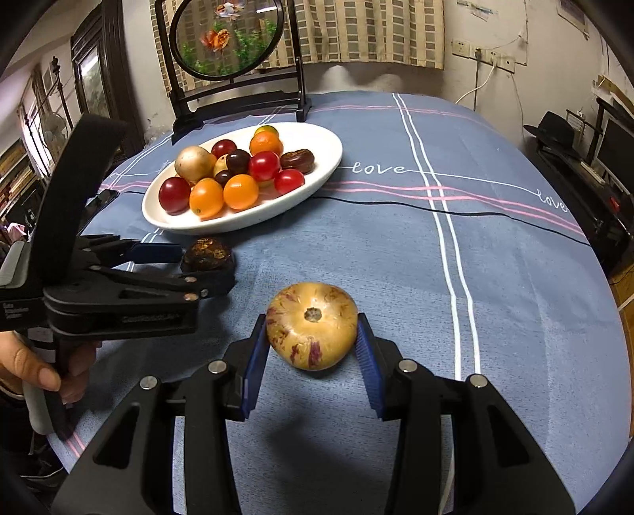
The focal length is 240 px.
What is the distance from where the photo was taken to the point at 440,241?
184 millimetres

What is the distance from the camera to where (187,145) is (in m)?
0.448

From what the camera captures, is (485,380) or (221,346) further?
(221,346)

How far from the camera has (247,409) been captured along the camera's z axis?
6.5 centimetres

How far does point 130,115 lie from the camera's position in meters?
1.046

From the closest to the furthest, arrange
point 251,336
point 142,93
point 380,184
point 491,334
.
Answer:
1. point 251,336
2. point 491,334
3. point 380,184
4. point 142,93

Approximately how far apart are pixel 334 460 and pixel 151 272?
221 millimetres

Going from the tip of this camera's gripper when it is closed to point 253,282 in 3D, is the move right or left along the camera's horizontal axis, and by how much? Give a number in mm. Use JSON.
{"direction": "left", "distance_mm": 46}

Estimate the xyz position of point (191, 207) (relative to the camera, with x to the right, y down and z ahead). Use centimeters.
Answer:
(-12.3, -5.1, 22.0)

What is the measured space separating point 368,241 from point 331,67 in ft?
3.632

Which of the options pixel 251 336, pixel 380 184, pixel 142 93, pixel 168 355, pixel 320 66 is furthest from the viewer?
pixel 142 93

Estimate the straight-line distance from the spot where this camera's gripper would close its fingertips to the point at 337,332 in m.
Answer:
0.027

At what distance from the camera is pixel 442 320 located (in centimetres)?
13.9

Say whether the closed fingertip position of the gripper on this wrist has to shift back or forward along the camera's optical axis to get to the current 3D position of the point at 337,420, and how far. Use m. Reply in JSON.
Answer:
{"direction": "back", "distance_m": 0.020}

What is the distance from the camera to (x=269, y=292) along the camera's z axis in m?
0.170

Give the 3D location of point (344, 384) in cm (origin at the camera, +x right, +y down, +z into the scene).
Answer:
(1.7, 7.0, 12.2)

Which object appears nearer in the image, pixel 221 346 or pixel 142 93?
pixel 221 346

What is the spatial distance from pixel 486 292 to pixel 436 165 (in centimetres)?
18.3

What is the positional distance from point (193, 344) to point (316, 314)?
3.96 inches

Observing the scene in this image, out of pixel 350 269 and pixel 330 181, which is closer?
pixel 350 269

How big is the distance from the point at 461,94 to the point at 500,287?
1.151 m

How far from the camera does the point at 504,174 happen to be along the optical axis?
0.784 feet

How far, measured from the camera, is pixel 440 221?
19.7 cm

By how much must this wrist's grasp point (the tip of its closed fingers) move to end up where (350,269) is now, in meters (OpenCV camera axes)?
(0.026, -0.028, 0.047)

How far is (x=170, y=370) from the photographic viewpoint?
13.5cm

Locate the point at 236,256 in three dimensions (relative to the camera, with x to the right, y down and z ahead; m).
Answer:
(-0.066, -0.002, 0.201)

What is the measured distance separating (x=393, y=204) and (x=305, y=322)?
0.160m
